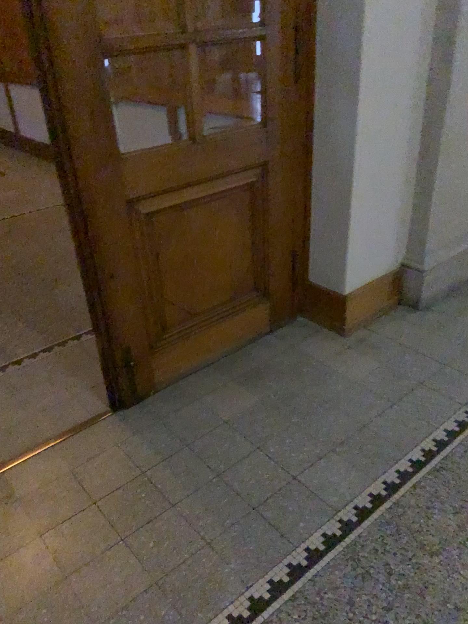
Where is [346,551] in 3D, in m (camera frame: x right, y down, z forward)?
(0.36, 0.78, 1.63)

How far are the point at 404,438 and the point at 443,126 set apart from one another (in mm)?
1476

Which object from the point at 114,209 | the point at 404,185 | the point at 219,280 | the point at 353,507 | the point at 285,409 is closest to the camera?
the point at 353,507

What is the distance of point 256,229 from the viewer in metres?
2.45

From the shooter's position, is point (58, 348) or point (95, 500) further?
point (58, 348)

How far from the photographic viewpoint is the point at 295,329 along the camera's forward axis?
9.02 ft

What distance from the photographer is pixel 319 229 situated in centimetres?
259

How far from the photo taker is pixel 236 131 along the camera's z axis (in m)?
2.18

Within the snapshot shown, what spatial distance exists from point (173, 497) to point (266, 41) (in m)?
1.81

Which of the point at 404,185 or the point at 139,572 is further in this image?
the point at 404,185

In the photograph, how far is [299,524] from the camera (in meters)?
1.72

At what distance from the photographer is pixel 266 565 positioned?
5.23ft

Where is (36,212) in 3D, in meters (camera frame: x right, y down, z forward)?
(-1.82, -0.86, 4.78)

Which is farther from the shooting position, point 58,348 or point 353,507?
point 58,348

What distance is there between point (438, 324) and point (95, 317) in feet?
5.83

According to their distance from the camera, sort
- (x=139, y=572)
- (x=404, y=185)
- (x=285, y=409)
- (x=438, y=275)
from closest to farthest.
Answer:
(x=139, y=572) < (x=285, y=409) < (x=404, y=185) < (x=438, y=275)

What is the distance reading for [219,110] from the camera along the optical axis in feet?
11.4

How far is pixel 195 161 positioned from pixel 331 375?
3.76ft

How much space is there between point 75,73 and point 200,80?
80.7 inches

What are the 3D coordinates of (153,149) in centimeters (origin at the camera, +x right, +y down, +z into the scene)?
(-30, -60, 196)

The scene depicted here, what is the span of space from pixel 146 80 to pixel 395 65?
229 cm

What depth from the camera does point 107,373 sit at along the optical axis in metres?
2.19

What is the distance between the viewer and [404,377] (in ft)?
7.75
